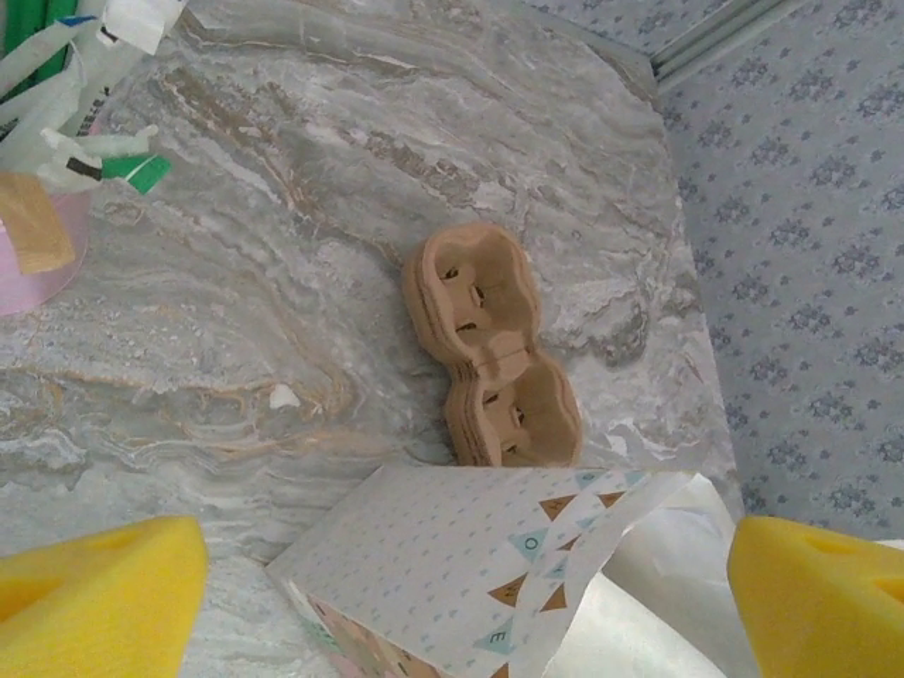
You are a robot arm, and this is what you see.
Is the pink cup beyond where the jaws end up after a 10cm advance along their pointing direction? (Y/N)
Y
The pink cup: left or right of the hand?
left
